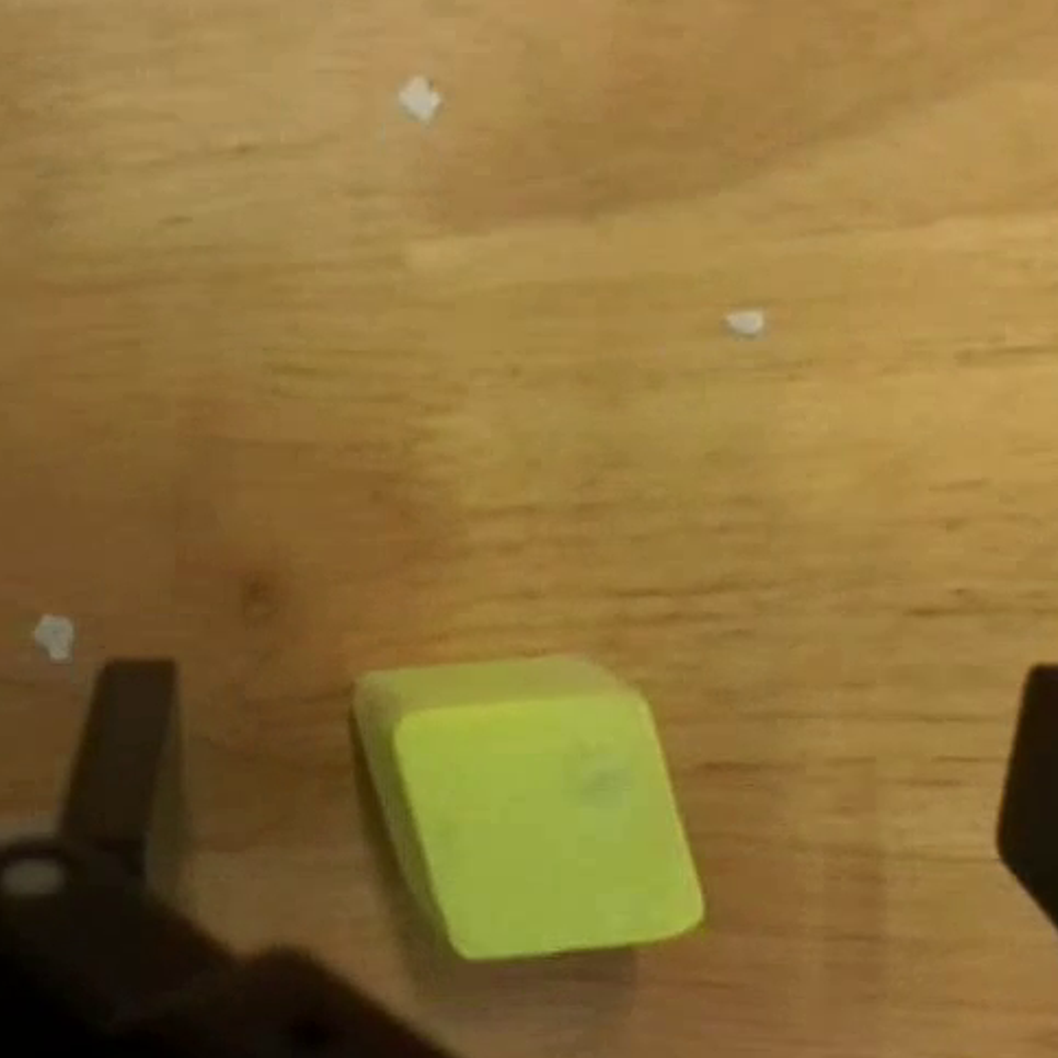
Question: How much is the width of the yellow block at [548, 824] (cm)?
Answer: ~3.6 centimeters

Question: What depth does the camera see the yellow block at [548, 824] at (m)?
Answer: ~0.196 meters

